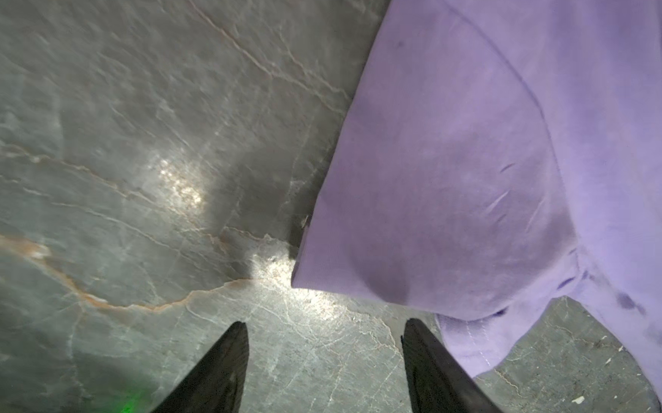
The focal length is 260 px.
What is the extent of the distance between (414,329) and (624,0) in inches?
6.05

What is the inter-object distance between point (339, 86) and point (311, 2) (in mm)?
26

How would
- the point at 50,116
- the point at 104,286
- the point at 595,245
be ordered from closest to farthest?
the point at 50,116 → the point at 104,286 → the point at 595,245

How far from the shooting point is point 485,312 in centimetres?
12.4

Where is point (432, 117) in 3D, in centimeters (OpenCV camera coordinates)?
(4.1, -3.4, 10.4)

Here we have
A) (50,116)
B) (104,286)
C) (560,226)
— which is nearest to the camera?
(50,116)

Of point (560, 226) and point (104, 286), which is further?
point (560, 226)

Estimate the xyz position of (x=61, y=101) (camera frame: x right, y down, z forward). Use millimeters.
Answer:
(-84, -30, 76)

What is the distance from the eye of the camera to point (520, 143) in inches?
4.39

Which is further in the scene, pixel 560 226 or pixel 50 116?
pixel 560 226

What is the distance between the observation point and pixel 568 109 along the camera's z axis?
0.374ft

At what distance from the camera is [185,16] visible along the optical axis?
0.08m

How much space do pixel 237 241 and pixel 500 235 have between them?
118 millimetres

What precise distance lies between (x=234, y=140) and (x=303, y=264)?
56 mm

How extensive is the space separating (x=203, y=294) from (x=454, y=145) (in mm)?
122

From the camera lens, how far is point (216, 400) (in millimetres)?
72

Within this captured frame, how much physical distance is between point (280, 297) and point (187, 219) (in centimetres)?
5.1

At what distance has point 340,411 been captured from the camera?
153 mm

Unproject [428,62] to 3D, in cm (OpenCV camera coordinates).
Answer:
(3.7, -5.2, 9.6)

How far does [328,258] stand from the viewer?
116mm

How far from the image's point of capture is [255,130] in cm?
9.2

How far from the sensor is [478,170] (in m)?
0.11

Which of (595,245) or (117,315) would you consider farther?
(595,245)
